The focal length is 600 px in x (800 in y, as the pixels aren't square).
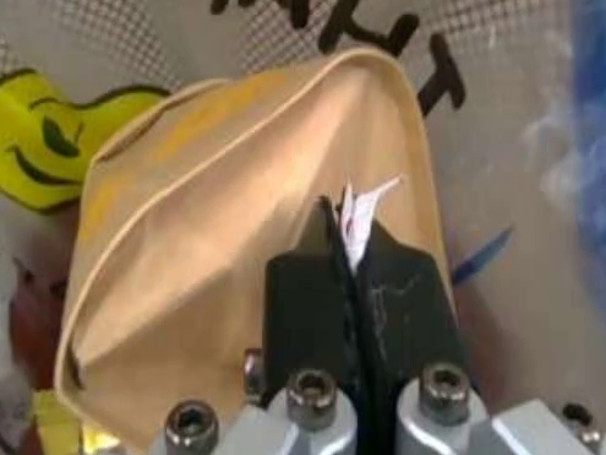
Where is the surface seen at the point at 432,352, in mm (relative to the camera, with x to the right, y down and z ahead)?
(22, 16, 103)

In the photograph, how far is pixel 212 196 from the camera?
12.3 cm

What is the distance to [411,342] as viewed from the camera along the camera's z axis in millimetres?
105

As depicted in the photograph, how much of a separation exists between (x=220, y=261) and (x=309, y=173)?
0.02m

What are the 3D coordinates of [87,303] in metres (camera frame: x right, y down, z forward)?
(-0.044, 0.012, 0.120)

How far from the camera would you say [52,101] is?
0.17 m

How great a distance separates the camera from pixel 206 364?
126 mm

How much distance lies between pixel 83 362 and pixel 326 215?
0.05 m

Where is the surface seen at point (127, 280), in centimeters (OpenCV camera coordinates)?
(-3.5, 0.8, 12.0)

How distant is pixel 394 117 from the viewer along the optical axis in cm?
14.3

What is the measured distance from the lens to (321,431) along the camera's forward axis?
0.09 metres

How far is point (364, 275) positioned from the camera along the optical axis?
117 mm

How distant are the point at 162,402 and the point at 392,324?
2.05 inches

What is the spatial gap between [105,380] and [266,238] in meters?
0.04

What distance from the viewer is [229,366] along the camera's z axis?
128 mm

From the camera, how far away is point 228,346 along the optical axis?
12.6 cm
